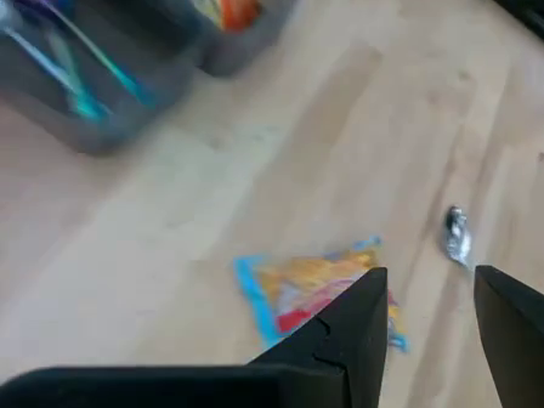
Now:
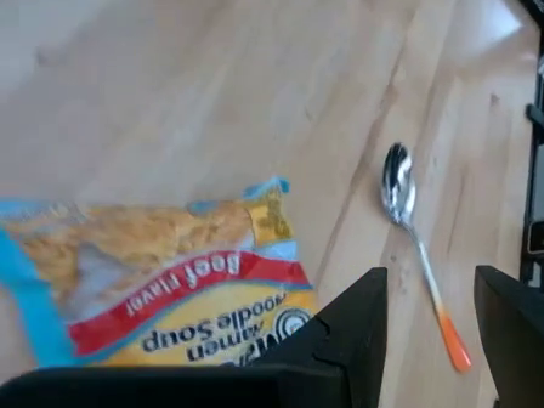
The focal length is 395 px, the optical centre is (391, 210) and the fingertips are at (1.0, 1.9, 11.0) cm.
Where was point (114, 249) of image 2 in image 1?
[294, 279]
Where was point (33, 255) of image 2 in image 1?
[260, 282]
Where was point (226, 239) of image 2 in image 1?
[346, 274]
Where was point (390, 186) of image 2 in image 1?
[448, 237]
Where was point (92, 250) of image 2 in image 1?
[285, 279]
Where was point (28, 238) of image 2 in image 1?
[258, 273]
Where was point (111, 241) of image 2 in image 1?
[292, 274]
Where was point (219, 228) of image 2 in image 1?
[342, 268]
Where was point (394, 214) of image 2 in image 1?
[452, 256]
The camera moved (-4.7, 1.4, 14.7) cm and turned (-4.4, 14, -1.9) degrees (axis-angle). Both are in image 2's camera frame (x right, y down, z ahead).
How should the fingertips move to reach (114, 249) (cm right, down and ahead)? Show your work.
In image 1: (294, 279)
Lens distortion: small
Corrected for the turn = (294, 279) rotated by (4.4, -14, 1.9) degrees = (182, 248)
Parallax in x = 182 - 114 = 68 px
Pixels from centre = 182 - 391 = -209 px
Depth = (focal length × move right - pixels from centre × move ahead) / parallax = (395 × (-4.7) - (-209) × 14.7) / 68 = (-1856.5 - (-3072.3)) / 68 = 1215.8 / 68 = 17.9 cm
Right of the camera ≈ -12.8 cm
Down from the camera ≈ 1.8 cm
From the fingertips = (right, down, depth) - fingertips = (-12.8, 1.8, 17.9) - (1.0, 1.9, 11.0) = (-13.8, -0.1, 6.9) cm
Between the fingers? no
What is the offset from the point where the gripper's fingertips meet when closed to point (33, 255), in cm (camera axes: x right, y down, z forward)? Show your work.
In image 1: (260, 282)
Lens distortion: small
Corrected for the turn = (260, 282) rotated by (4.4, -14, 1.9) degrees = (141, 251)
Parallax in x = 141 - 33 = 108 px
Pixels from centre = 141 - 391 = -250 px
Depth = (focal length × move right - pixels from centre × move ahead) / parallax = (395 × (-4.7) - (-250) × 14.7) / 108 = (-1856.5 - (-3675)) / 108 = 1818.5 / 108 = 16.8 cm
Right of the camera ≈ -15.5 cm
Down from the camera ≈ 2.0 cm
From the fingertips = (right, down, depth) - fingertips = (-15.5, 2.0, 16.8) - (1.0, 1.9, 11.0) = (-16.5, 0.1, 5.8) cm
Between the fingers? no
